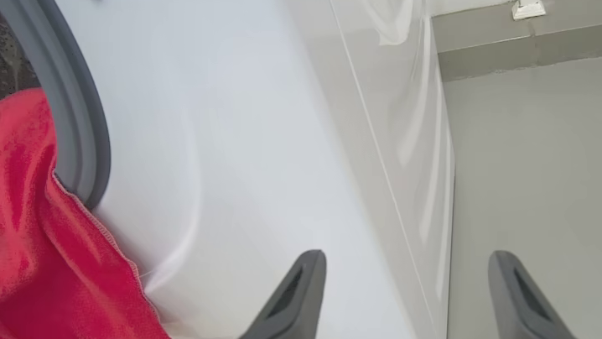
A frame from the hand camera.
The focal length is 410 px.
How far from the camera would you say the point at (371, 5) is? A rough figure will do. 303 millimetres.
Which is closest to the camera between the point at (489, 65) and the point at (195, 274)? The point at (195, 274).
Would the point at (359, 120) be farther from the viewpoint than the point at (208, 13)? Yep.
